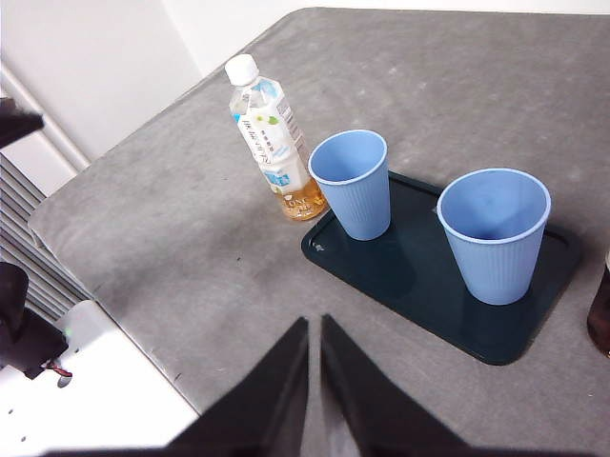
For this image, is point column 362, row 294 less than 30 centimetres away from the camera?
No.
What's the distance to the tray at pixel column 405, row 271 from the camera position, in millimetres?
The depth is 452 millimetres.
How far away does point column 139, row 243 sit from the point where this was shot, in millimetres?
634 millimetres from the camera.
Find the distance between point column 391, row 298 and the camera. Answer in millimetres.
Roughly 435 millimetres from the viewpoint.
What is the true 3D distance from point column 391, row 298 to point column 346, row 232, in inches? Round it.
I get 4 inches.
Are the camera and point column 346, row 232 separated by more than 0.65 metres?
No.
